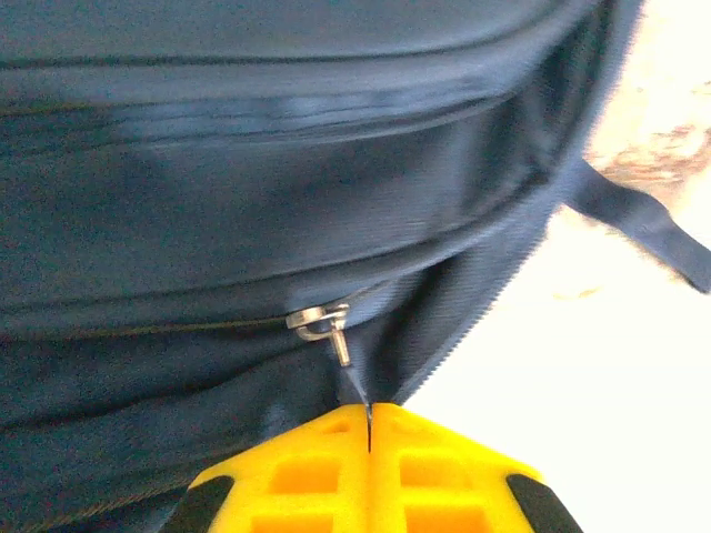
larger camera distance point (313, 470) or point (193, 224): point (193, 224)
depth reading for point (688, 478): 225 mm
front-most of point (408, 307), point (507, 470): point (507, 470)
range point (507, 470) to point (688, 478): 233 mm
